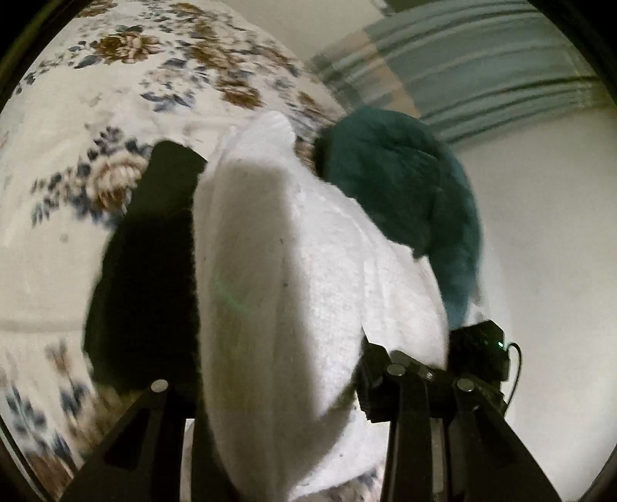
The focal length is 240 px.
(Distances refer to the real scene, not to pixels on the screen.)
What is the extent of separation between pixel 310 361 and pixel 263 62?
84.1 centimetres

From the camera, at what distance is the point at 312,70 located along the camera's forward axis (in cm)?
83.4

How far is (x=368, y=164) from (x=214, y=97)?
37.8 cm

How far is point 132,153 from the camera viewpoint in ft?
0.713

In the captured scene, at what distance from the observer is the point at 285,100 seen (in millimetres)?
595

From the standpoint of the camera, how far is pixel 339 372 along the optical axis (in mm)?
98

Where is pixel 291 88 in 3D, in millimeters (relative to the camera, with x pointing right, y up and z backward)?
(-66, 577, -645)

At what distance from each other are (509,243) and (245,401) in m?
1.205

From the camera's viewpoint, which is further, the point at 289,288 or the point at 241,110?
the point at 241,110

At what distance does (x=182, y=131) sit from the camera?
0.292 m

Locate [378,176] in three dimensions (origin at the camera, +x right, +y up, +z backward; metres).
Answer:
(0.162, 0.197, -0.523)

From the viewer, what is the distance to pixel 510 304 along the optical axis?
71.1 centimetres

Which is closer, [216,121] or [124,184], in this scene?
[124,184]

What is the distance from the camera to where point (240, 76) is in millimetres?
450

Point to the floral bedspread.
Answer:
(116,97)

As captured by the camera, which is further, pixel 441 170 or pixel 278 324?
pixel 441 170

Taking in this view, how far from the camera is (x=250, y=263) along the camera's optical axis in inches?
4.29

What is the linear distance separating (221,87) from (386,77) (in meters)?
0.899
